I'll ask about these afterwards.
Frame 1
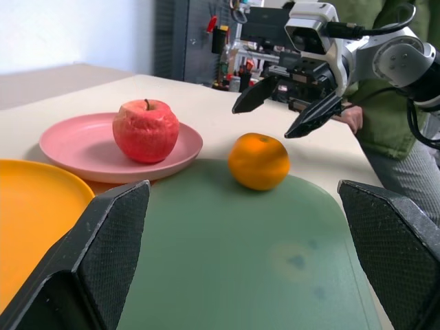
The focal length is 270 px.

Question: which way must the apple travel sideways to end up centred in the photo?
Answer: right

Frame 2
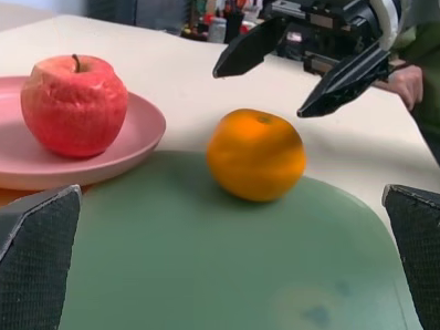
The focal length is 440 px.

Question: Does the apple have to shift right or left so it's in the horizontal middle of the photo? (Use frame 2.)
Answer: right

